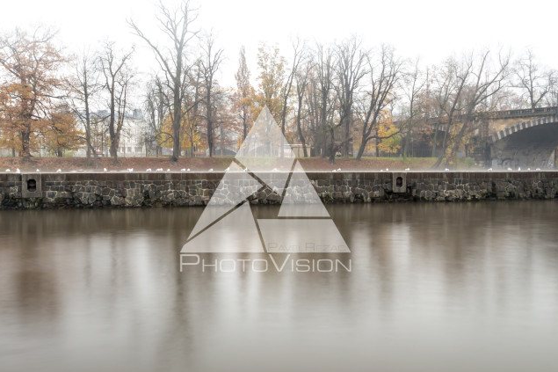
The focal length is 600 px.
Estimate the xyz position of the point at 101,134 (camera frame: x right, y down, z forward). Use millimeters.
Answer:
(-16358, -4692, 54714)

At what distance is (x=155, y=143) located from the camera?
6195 cm

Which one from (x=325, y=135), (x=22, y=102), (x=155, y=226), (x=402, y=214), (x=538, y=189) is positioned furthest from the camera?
(x=325, y=135)

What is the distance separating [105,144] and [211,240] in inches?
1911

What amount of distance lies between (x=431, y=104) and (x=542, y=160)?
859 inches

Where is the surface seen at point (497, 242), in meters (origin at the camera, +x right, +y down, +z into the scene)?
(4.85, 1.25, 13.37)

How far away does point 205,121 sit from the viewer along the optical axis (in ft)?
175

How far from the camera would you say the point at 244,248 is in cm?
1244

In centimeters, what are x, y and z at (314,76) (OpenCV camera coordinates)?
(318, -997, 5440)

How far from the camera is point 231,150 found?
66033 millimetres

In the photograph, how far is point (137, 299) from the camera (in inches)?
307

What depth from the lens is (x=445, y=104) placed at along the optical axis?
2074 inches

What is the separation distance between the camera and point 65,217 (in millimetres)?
18164

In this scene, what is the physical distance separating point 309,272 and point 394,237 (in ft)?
16.2

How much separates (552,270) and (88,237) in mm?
9723

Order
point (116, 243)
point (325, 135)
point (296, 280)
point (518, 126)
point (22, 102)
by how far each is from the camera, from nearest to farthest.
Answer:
point (296, 280), point (116, 243), point (22, 102), point (325, 135), point (518, 126)

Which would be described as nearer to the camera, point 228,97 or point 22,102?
point 22,102

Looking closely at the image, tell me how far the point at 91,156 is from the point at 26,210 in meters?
32.7

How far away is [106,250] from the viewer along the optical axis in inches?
471

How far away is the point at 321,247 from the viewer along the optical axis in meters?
12.5

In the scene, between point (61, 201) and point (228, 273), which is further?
point (61, 201)

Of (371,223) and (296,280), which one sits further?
(371,223)

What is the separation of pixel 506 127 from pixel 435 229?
5225 centimetres
